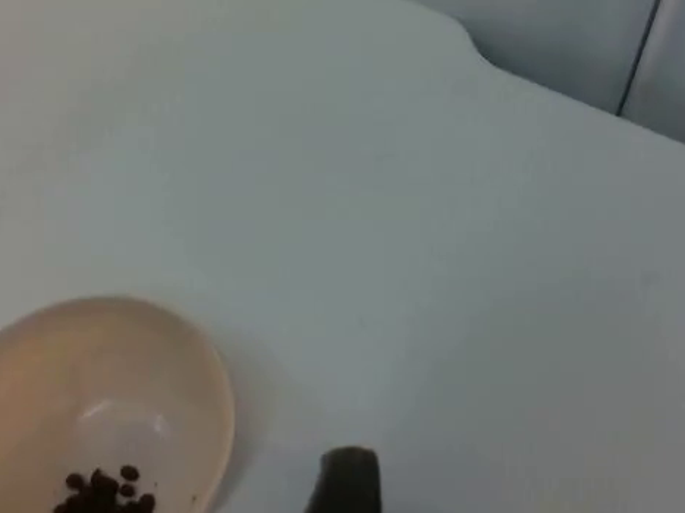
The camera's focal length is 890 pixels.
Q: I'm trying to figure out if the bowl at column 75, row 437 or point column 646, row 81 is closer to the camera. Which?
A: the bowl at column 75, row 437
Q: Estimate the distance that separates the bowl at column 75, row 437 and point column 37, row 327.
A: 68 millimeters
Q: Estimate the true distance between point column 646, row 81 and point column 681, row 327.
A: 182 millimeters
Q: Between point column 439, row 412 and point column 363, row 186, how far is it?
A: 163 millimeters
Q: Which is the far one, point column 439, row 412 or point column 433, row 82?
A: point column 433, row 82
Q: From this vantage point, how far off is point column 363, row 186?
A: 577 millimeters
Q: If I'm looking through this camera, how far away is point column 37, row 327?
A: 452 millimeters
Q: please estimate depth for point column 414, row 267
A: 542 millimeters
